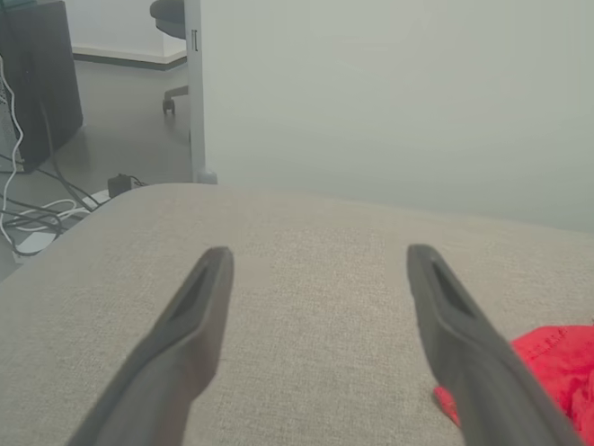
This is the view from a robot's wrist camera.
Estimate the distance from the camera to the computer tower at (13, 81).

1.299 m

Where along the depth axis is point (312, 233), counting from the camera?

0.464 m

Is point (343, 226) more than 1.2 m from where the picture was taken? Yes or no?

no

